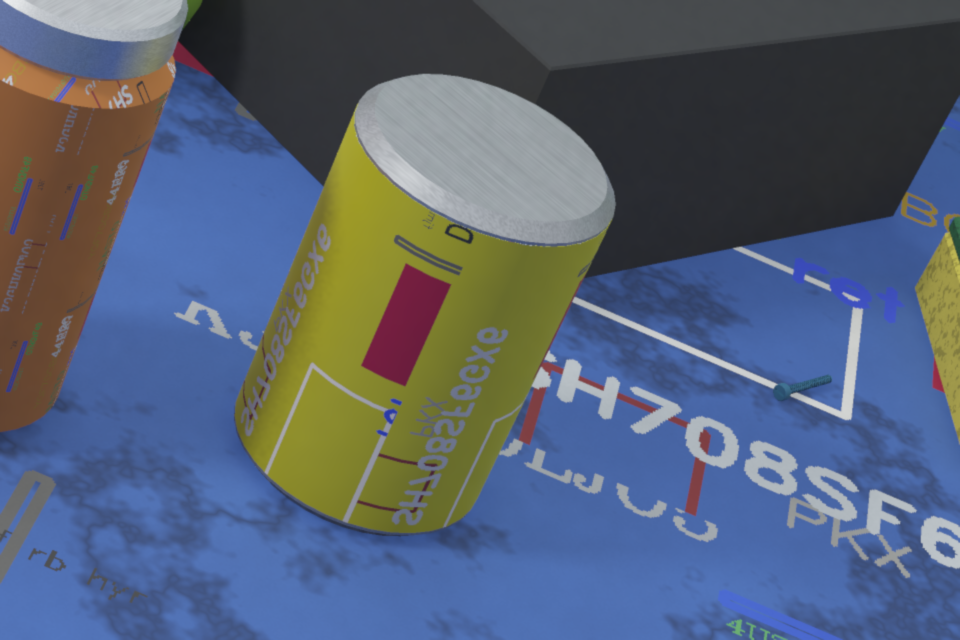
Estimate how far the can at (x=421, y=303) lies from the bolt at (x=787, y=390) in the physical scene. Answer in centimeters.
21.6 centimeters.

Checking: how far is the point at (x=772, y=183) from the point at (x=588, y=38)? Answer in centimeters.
13.5 centimeters.

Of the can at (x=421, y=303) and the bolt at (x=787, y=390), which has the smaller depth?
The can.

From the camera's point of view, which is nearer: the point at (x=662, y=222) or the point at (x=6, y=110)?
The point at (x=6, y=110).

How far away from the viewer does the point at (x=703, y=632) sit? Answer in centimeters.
77.8 centimeters.

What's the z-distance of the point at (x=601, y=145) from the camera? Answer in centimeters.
86.2 centimeters.

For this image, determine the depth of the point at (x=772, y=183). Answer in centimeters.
95.1 centimeters.

